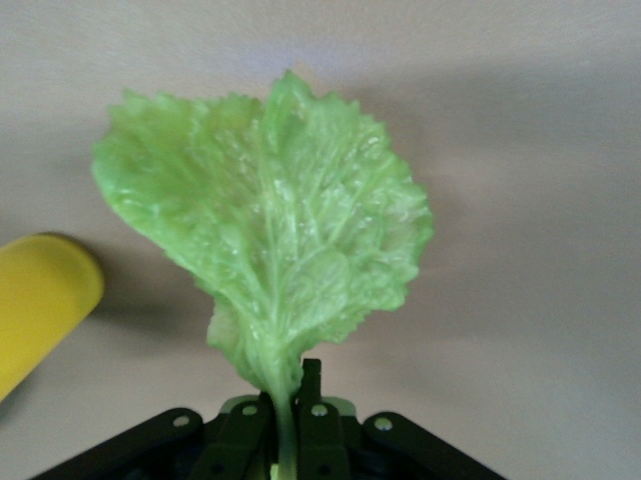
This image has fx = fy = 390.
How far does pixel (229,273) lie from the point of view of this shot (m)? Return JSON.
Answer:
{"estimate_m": 0.13}
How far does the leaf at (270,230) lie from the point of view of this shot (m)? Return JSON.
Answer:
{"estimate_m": 0.12}
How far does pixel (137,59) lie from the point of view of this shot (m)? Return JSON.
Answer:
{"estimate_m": 0.15}
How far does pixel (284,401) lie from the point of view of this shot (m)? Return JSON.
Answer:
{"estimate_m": 0.13}
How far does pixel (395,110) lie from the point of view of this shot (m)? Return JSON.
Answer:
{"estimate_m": 0.16}
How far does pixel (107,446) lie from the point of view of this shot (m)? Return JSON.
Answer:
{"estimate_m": 0.10}
